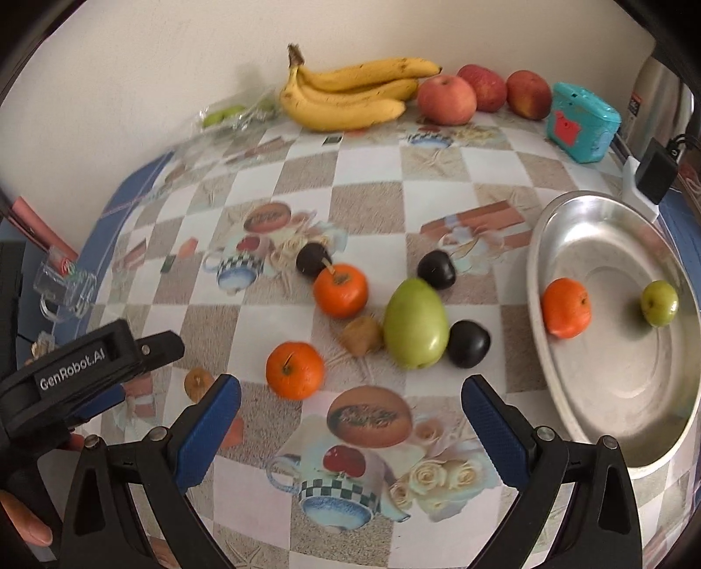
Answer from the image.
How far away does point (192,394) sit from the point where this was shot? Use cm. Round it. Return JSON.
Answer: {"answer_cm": 16}
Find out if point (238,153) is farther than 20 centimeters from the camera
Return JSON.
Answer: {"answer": true}
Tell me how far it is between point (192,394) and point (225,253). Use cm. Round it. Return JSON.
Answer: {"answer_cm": 14}
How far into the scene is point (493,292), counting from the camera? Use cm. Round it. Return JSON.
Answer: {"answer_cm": 17}
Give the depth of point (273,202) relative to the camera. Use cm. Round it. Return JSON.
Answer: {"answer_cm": 25}
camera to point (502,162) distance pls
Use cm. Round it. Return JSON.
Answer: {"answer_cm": 22}
